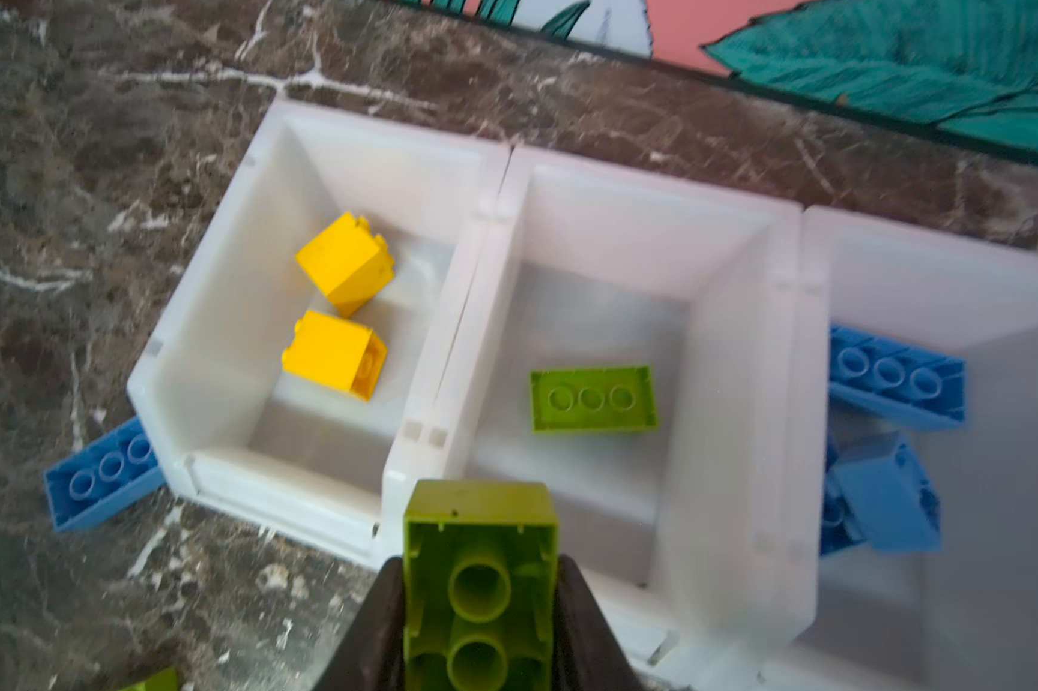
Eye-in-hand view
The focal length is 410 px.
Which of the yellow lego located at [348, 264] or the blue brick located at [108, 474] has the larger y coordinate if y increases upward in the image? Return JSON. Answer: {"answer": "the yellow lego"}
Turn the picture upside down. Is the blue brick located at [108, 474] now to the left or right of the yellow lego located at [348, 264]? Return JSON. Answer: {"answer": "right"}
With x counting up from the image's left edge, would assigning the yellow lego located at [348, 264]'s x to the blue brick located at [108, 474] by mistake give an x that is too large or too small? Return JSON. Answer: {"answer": "too large"}
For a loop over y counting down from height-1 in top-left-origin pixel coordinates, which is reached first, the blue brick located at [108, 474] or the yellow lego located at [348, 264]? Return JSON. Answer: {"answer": "the blue brick"}
